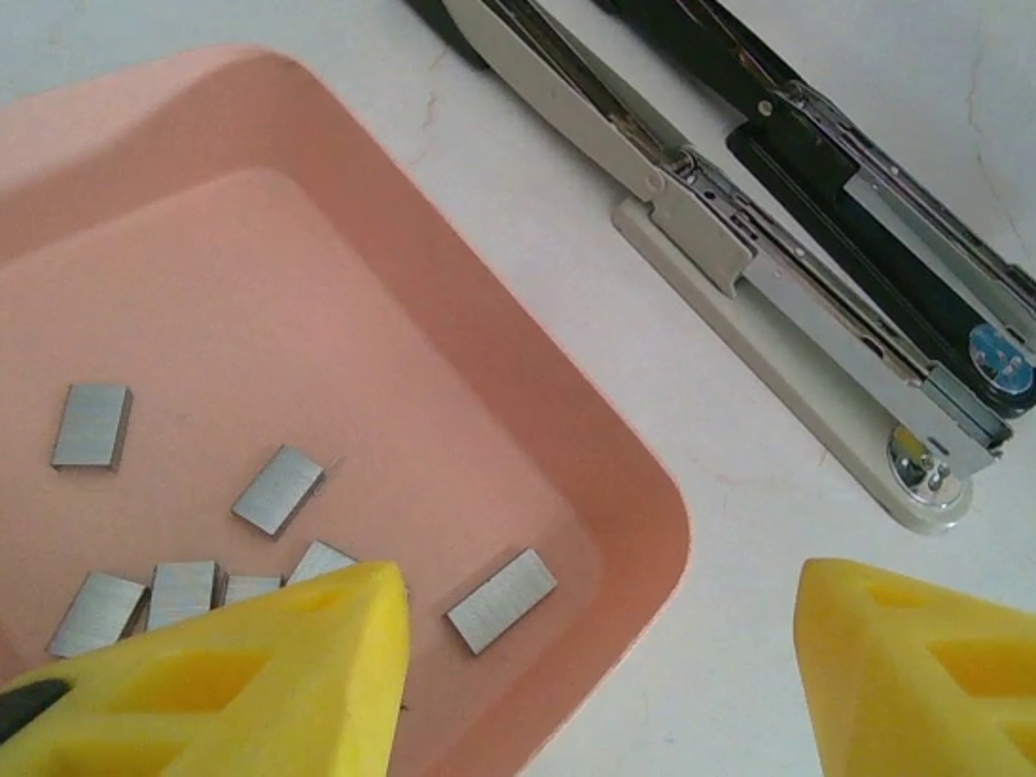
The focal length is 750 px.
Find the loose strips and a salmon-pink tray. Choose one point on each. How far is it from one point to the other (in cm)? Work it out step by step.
Loose strips: at (275, 489), depth ≈ 17.9 cm
Salmon-pink tray: at (544, 345), depth ≈ 18.2 cm
Gap in the image plane ≈ 7.4 cm
Depth gap = 18.2 - 17.9 = 0.3 cm
Distance = √(gap in the image plane² + depth gap²) = √(7.4² + 0.3²) = 7.4 cm
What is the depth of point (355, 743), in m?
0.08
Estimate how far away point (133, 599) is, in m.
0.16
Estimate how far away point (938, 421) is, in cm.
22.1
